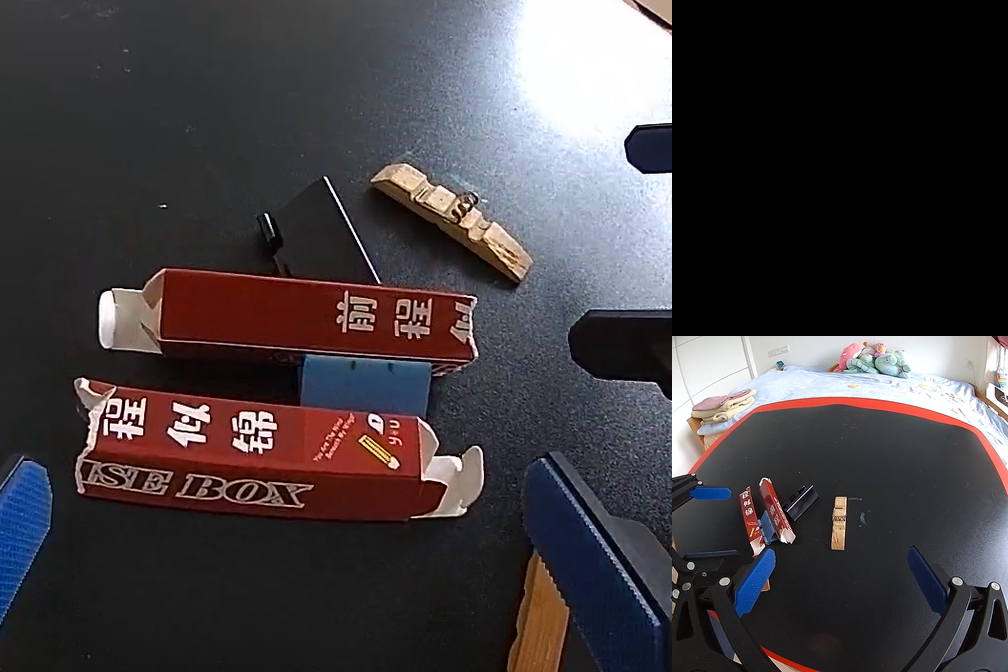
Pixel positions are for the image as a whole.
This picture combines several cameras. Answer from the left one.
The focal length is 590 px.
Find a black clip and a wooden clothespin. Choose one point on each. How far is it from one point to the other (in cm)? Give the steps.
Black clip: at (314, 230), depth ≈ 16.4 cm
Wooden clothespin: at (453, 220), depth ≈ 17.9 cm
Gap in the image plane ≈ 4.5 cm
Depth gap = 17.9 − 16.4 = 1.5 cm
Total distance = √(gap in the image plane² + depth gap²) = √(4.5² + 1.5²) = 4.7 cm
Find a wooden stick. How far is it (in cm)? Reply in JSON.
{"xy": [535, 645], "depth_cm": 11.1}
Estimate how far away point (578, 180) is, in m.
0.213
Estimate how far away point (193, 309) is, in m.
0.133
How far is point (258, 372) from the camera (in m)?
0.151
